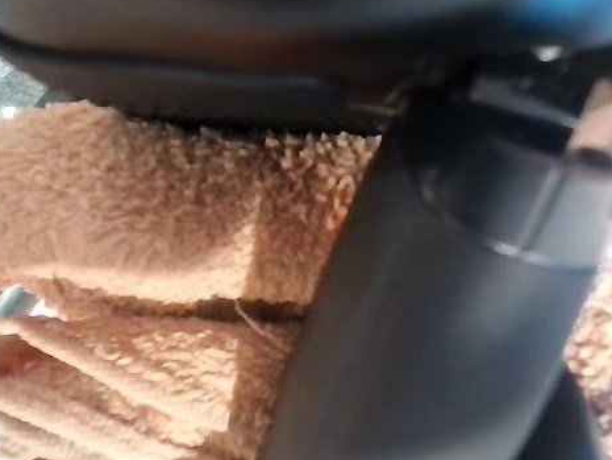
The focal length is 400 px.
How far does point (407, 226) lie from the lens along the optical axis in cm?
6.2

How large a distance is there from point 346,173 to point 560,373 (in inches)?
2.09

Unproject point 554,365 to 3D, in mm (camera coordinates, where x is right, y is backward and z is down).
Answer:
(40, -64, 22)

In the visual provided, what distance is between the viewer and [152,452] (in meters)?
0.08

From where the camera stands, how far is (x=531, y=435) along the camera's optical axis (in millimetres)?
70

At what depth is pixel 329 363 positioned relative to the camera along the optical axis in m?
0.07

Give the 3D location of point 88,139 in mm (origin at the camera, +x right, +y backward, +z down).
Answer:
(-40, -73, -17)

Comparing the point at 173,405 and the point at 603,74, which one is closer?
the point at 603,74

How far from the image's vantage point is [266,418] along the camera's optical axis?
0.265 feet

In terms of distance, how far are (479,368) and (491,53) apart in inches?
1.80

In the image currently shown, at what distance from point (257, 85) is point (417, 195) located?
30 millimetres

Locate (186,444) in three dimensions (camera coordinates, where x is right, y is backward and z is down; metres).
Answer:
(-0.025, -0.081, 0.045)

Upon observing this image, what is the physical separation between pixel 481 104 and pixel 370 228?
0.079ft

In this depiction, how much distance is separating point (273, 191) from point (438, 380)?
43 millimetres

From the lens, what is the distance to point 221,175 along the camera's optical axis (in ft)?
0.24

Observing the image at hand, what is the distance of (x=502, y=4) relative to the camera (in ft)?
0.16

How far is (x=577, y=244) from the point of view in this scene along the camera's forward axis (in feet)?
0.19

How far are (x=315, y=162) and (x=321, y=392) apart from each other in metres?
0.04

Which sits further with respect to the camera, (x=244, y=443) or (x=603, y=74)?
(x=244, y=443)

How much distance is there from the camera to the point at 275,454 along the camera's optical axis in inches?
2.97
